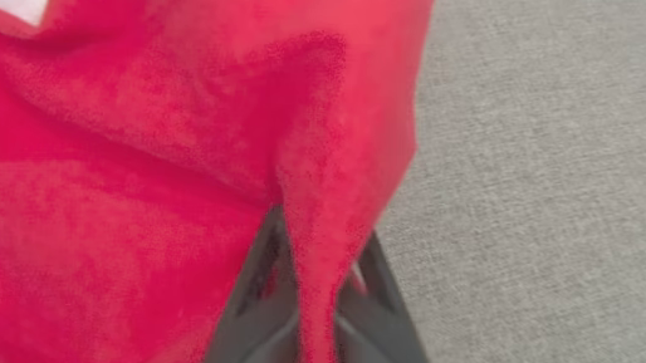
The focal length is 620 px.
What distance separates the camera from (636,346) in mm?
177

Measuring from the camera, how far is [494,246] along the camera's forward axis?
179mm

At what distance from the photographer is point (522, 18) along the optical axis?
8.43 inches

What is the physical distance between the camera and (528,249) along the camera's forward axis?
0.594 ft

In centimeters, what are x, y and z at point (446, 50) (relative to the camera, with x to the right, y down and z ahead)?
(4.0, -4.2, 19.9)

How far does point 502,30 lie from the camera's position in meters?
0.209

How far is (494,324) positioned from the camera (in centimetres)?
17.0

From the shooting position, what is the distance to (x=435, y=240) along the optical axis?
17.5cm

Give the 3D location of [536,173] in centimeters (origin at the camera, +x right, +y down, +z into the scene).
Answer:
(6.5, -0.2, 19.1)

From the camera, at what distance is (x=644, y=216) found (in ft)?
0.635

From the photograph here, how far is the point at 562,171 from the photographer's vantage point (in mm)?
193

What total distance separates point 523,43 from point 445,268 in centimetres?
8.7

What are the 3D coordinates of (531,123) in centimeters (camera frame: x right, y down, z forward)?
(6.6, -1.8, 19.8)
